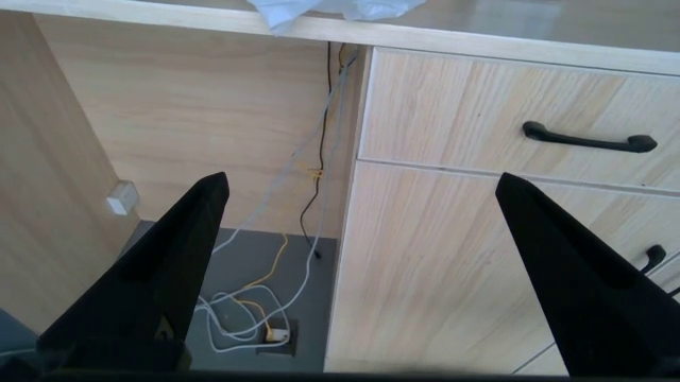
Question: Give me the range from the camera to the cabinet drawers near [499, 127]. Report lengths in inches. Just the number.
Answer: 14.3

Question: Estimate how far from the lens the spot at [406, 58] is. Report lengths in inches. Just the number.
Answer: 12.5

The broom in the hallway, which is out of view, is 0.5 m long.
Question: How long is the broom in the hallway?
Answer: The broom in the hallway is 0.5 m long.

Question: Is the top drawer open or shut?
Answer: Shut

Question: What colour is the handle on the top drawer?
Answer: Black

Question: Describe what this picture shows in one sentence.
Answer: A robot gripper's two black fingers point towards a light wooden desk with a built-in cabinet on the right and loose cables hanging and coiled in the open space on the left.

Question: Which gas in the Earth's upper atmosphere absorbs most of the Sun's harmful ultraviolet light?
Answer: Ozone

